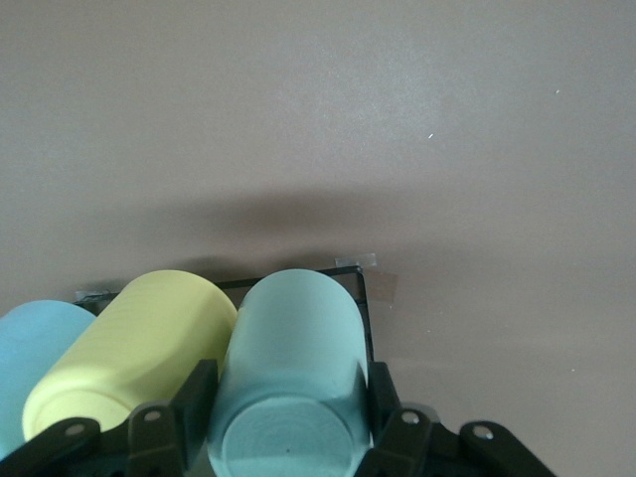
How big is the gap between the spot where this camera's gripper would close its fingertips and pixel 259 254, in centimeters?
13.7

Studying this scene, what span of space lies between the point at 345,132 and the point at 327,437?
20.0 centimetres

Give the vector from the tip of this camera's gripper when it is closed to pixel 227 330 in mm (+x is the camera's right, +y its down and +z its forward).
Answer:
(-37, -14, 32)

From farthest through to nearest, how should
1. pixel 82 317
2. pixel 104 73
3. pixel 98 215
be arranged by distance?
pixel 98 215 → pixel 104 73 → pixel 82 317

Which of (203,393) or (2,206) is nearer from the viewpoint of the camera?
(203,393)

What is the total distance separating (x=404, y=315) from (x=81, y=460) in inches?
9.19

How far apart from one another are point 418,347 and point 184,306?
0.626 ft

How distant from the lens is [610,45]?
0.822 ft

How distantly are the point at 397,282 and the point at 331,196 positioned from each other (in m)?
0.082

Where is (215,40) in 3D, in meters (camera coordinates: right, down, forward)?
(-0.071, -0.134, 0.256)

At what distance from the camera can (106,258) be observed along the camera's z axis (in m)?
0.291

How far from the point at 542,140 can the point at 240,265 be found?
232 millimetres

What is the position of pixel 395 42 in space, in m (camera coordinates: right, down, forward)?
(0.049, -0.131, 0.253)

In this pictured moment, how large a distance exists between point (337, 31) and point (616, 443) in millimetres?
388

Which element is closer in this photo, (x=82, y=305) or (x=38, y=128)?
(x=38, y=128)

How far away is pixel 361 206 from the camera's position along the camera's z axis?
0.278 metres

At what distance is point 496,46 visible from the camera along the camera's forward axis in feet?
0.828

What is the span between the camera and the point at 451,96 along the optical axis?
260 millimetres

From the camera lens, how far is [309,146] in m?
0.270

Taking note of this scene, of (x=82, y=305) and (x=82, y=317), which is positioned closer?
(x=82, y=317)

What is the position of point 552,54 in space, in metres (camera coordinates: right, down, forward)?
(0.154, -0.123, 0.253)

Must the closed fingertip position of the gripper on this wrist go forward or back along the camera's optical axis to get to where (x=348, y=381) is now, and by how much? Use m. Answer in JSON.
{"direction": "back", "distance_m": 0.033}

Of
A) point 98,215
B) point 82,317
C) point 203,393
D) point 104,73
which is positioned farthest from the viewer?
point 98,215

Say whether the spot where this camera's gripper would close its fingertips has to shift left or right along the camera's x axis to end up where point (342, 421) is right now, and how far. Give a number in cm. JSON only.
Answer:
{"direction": "right", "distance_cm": 1.8}

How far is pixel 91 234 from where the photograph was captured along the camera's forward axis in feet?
0.942

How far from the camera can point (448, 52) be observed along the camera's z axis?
0.833ft

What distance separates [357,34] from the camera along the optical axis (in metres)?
0.253
